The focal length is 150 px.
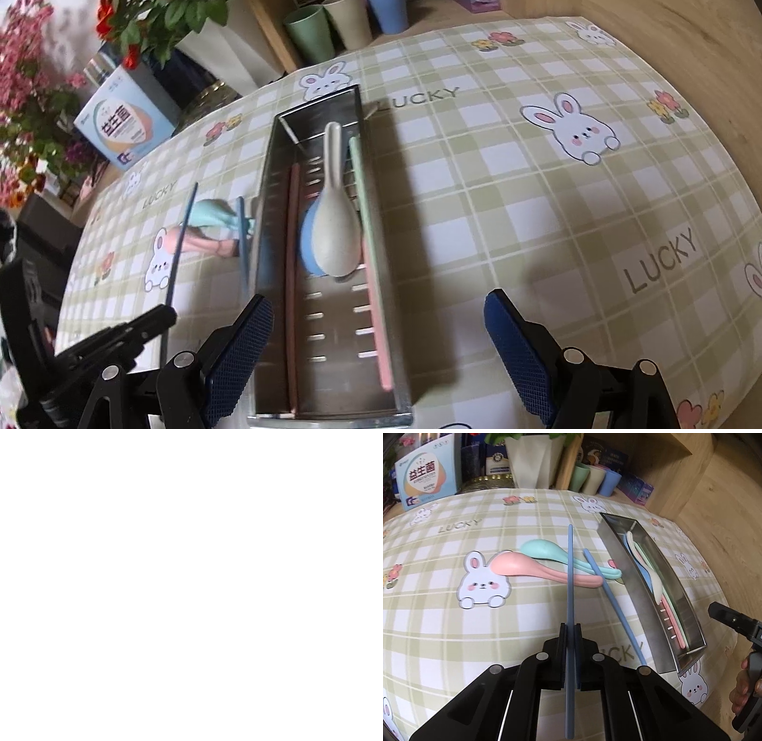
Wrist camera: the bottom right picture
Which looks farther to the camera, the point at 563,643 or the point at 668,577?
the point at 668,577

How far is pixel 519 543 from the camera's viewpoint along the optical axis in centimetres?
21.6

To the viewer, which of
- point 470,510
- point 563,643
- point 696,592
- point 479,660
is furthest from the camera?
point 696,592

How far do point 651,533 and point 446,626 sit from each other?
18.83 inches

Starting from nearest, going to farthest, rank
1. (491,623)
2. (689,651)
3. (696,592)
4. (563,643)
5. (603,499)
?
(563,643), (491,623), (689,651), (696,592), (603,499)

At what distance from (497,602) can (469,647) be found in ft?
0.202

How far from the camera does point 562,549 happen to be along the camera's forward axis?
0.212 meters

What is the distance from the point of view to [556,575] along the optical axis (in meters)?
0.192

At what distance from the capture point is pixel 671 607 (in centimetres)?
21.3

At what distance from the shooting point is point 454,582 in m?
0.153

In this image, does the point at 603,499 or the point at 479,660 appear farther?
the point at 603,499

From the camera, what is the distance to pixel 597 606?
0.188 metres

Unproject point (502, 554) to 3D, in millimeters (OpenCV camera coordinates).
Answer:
(-93, -44, 186)

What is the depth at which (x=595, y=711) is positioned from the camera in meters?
0.116

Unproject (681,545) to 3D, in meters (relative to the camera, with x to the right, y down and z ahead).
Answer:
(0.382, -0.146, 0.413)

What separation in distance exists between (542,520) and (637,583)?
20.3 centimetres

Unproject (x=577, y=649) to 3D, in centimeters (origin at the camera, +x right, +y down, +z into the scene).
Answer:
(0.4, 3.9, 8.9)

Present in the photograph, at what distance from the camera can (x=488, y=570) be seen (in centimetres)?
17.6

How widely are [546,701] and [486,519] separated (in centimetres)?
29.9

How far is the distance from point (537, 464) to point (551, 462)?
0.042m

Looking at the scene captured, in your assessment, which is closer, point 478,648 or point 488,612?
point 478,648

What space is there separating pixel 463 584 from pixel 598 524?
0.274 meters

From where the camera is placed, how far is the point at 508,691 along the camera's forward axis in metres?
0.061
